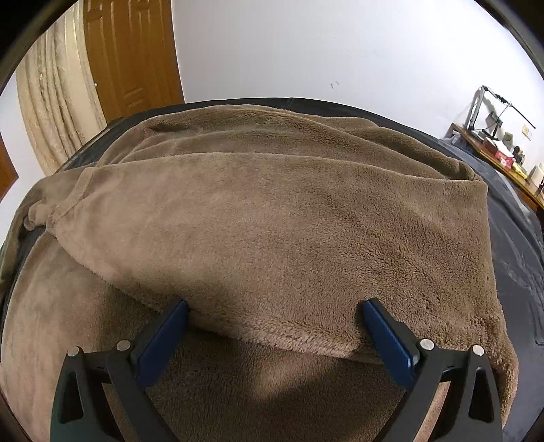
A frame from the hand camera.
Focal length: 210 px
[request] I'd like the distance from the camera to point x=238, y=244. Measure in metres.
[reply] Approx. 0.132 metres.
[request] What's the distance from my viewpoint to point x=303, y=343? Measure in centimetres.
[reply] Approx. 9.7 centimetres.
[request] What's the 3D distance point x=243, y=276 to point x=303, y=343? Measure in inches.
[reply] Approx. 2.0 inches.
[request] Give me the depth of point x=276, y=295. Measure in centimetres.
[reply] Approx. 11.2 centimetres.
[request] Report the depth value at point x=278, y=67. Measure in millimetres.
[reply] Approx. 1131 millimetres.
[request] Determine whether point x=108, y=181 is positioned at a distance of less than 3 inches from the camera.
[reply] No.
